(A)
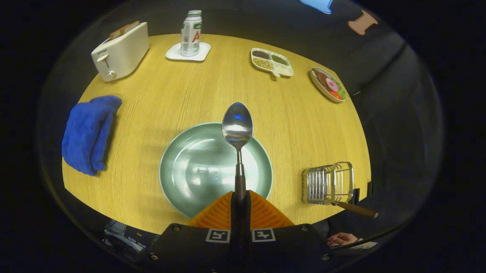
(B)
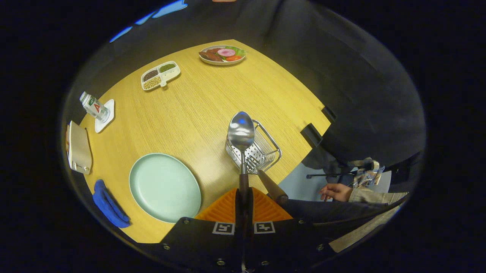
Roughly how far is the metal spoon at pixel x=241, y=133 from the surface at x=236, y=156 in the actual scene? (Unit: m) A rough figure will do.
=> 0.14
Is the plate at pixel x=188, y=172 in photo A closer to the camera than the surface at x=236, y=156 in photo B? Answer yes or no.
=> Yes.
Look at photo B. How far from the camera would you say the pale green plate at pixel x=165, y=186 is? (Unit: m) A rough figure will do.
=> 0.22
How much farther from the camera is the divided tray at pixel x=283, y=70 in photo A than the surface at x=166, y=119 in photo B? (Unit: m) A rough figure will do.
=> 0.13
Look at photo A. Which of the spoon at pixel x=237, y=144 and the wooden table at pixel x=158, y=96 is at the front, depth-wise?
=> spoon
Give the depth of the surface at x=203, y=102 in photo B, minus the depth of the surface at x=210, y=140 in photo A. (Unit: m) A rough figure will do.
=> 0.08
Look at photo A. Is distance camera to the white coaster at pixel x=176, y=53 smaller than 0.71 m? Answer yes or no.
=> Yes.
